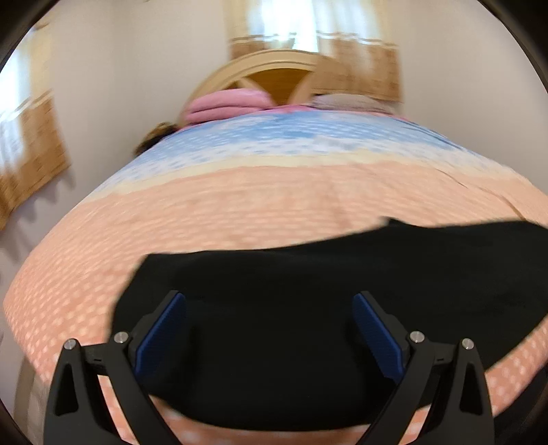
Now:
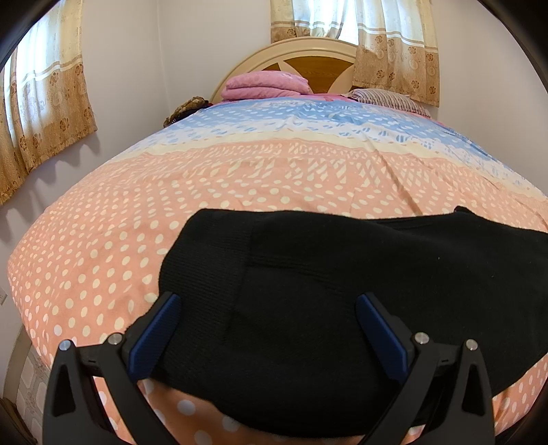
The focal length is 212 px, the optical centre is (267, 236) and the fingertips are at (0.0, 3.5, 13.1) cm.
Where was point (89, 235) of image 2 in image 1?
[71, 278]
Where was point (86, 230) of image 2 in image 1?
[68, 273]
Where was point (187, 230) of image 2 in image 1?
[138, 273]
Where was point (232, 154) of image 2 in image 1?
[184, 191]
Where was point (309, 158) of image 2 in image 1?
[251, 186]
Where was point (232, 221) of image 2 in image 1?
[179, 261]
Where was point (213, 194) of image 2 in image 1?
[166, 234]
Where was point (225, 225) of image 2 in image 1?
[173, 264]
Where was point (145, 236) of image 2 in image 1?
[113, 277]
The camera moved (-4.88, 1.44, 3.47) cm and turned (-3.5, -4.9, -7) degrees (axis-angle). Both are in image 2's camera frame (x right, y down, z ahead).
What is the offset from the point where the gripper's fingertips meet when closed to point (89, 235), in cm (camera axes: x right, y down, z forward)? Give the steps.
Match in image 1: (71, 278)
Lens distortion: too large to triangulate
Depth by eye ≈ 18.8 cm
Right of the camera ≈ -21.5 cm
Down from the camera ≈ 0.0 cm
Offset = (right, down, depth) - fingertips = (-21.5, 0.0, 18.8) - (0.0, 3.5, 13.1) = (-21.5, -3.5, 5.7) cm
Is that point where the fingertips would close? no
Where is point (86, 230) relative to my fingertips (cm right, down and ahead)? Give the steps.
Match in image 1: (68, 273)
Lens distortion: too large to triangulate
Depth by eye ≈ 19.8 cm
Right of the camera ≈ -23.4 cm
Down from the camera ≈ -0.8 cm
Offset = (right, down, depth) - fingertips = (-23.4, -0.8, 19.8) - (0.0, 3.5, 13.1) = (-23.4, -4.3, 6.7) cm
Is that point where the fingertips would close? no
